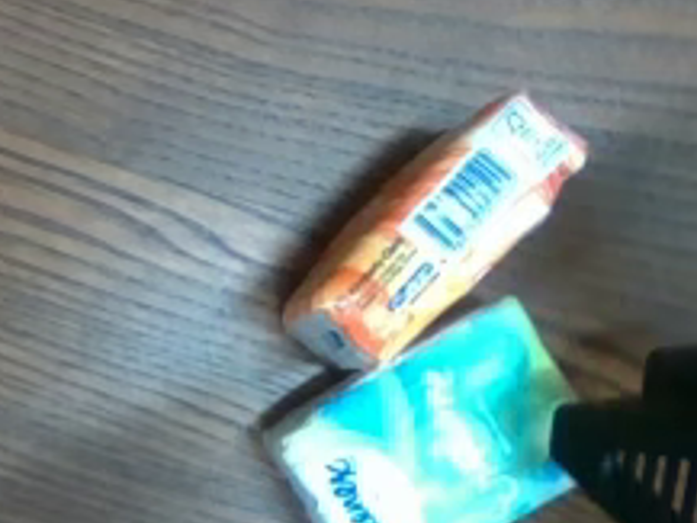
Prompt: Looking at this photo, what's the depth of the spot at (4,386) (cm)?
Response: ~27.0 centimeters

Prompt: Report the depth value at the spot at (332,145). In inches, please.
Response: ~11.7 inches

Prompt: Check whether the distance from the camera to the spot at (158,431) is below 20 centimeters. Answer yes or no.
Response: no

